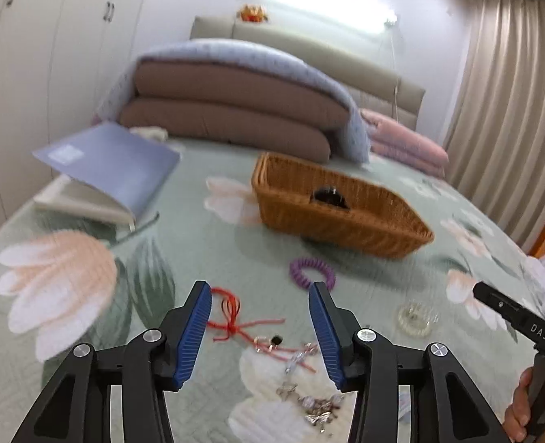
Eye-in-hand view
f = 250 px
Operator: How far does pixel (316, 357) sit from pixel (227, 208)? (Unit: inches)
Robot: Just about 9.6 in.
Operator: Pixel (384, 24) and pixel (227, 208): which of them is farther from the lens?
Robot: Pixel (384, 24) lies farther out.
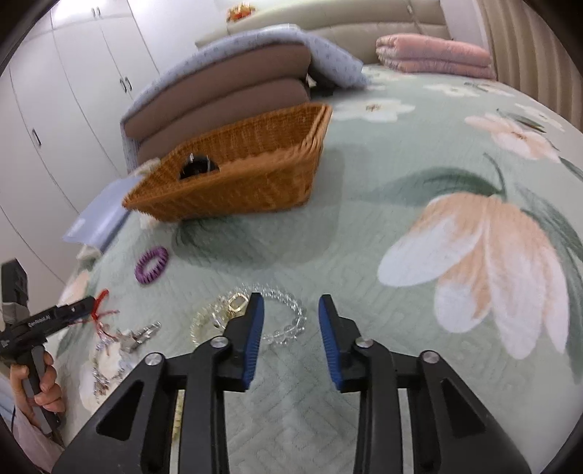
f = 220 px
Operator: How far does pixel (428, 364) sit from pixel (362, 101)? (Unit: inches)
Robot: Just about 22.1 in.
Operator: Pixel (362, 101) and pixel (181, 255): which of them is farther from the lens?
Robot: Pixel (362, 101) lies farther out.
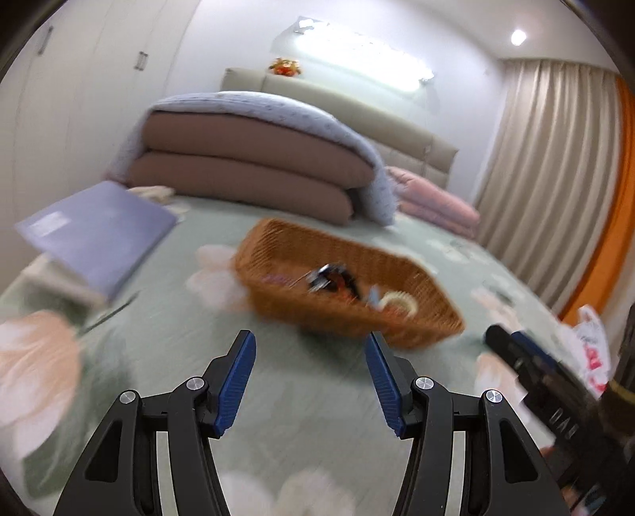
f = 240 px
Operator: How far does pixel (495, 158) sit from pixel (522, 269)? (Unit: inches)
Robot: Just about 43.3 in.
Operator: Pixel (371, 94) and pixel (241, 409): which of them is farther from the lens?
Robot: Pixel (371, 94) lies farther out.
